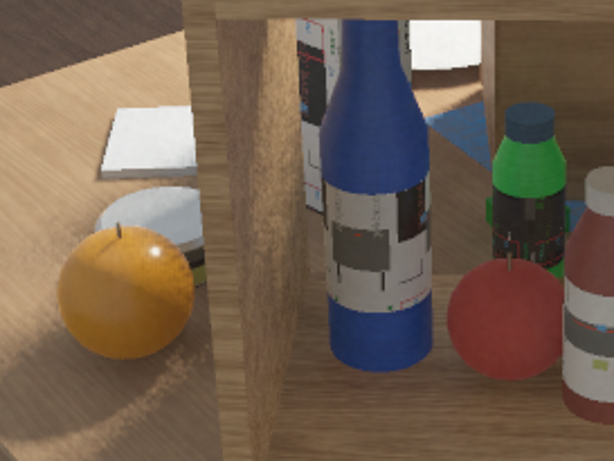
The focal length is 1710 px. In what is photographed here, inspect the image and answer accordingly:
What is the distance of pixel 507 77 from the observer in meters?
1.111

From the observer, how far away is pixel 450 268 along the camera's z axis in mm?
1091

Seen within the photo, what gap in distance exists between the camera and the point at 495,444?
0.912m

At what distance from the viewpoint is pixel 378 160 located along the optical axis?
0.904 m

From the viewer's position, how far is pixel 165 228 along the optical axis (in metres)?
1.084

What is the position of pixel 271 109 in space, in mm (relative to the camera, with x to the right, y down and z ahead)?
(-19, -64, 902)

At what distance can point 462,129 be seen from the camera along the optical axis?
4.117 feet

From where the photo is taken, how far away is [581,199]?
1155mm

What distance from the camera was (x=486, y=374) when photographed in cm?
94.4

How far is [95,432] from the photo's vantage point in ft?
3.161
